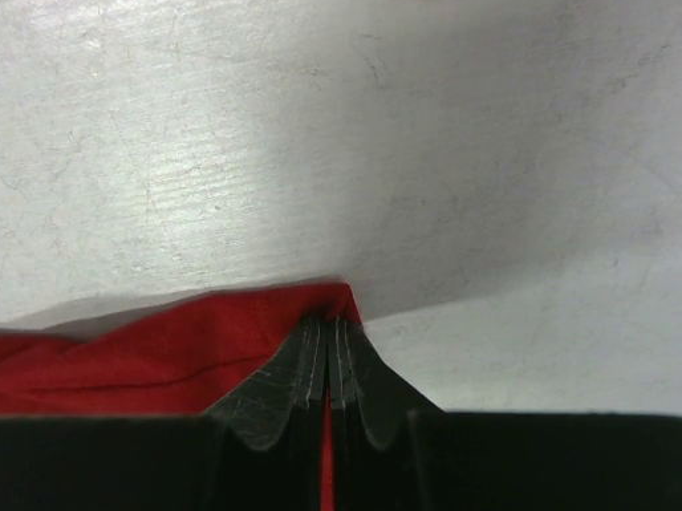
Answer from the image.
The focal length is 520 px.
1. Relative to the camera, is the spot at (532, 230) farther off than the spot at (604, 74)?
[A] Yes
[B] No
[A]
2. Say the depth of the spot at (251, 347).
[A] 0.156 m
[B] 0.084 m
[A]
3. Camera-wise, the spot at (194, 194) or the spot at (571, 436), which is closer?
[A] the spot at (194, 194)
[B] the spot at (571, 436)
[B]
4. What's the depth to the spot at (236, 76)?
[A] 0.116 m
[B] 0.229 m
[A]
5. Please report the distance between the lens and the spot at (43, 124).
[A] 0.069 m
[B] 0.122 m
[B]
